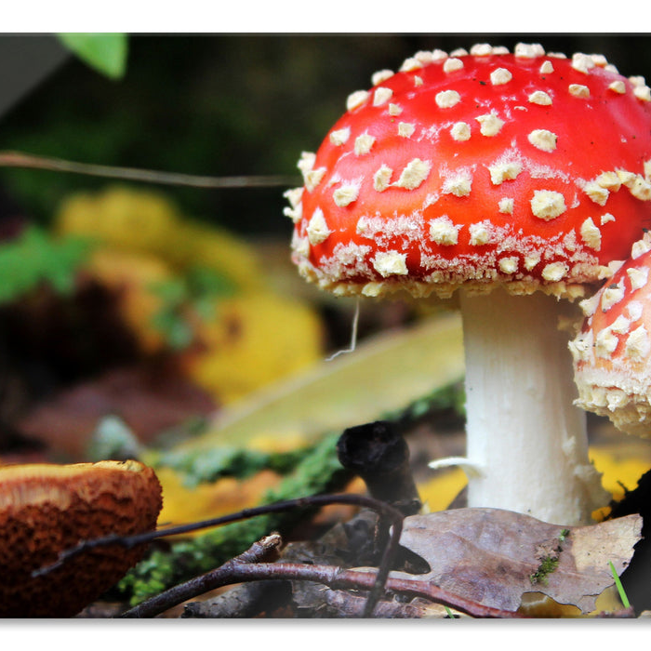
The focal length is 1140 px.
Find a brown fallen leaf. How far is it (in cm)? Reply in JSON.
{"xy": [518, 555], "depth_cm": 23.2}
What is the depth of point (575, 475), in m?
0.260
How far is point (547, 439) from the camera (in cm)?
25.8
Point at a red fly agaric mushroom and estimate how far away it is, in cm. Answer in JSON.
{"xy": [497, 230], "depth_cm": 21.6}
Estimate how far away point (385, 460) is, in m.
0.250
